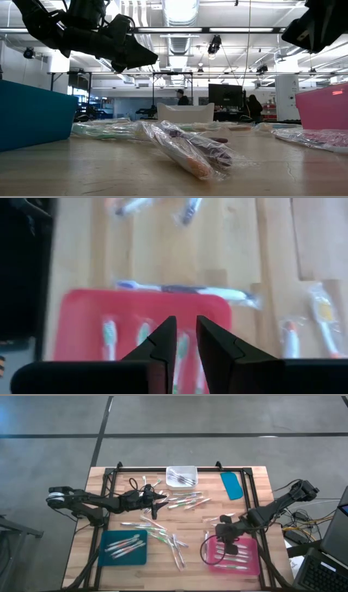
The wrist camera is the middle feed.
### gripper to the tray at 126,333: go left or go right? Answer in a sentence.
In the photo, the tray at 126,333 is found to the left of the gripper.

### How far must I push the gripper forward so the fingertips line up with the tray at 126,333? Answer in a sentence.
In the pointing direction, the distance still to close between the jaws and the tray at 126,333 is 5in.

